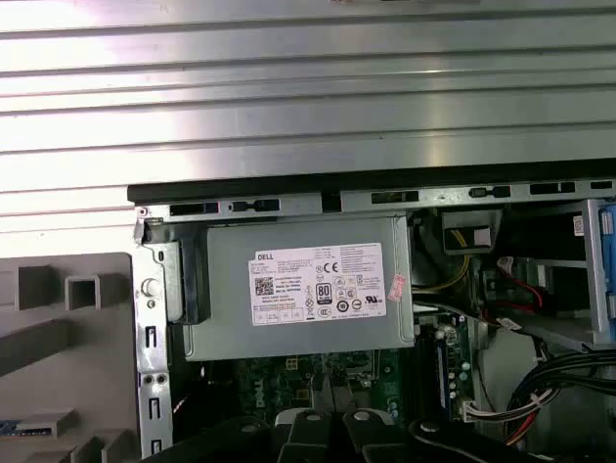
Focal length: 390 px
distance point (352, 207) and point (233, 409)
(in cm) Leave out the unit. 19
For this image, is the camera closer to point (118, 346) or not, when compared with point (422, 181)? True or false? False.
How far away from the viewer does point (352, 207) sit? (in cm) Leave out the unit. 22
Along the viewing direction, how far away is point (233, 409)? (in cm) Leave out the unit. 29
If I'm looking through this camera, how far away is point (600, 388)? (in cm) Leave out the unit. 28
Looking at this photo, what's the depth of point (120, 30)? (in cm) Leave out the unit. 39
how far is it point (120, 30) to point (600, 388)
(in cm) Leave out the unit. 53
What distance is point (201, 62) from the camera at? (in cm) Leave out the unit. 39
